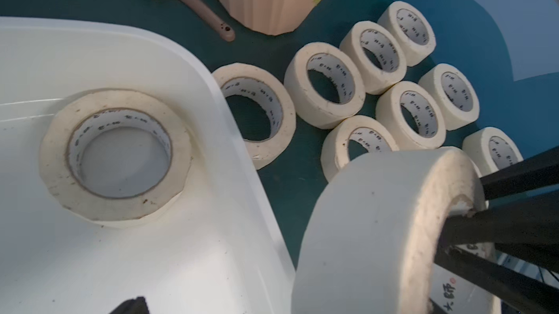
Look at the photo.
Operator: wrist cam says up or down from the gripper axis for the cream-beige masking-tape roll at [368, 40]?
Robot: up
Operator: Left or right: where is the cream-beige masking-tape roll at [368, 40] relative to the jaws?
Robot: right
Operator: Looking at the image, how far left or right of the fingertips is the art tape roll at [105, 110]? [m] Count right as positive.
Robot: -0.150
Operator: how far forward must the claw go to be level with the cream-beige masking-tape roll at [368, 40]
[m]
Robot: 0.397
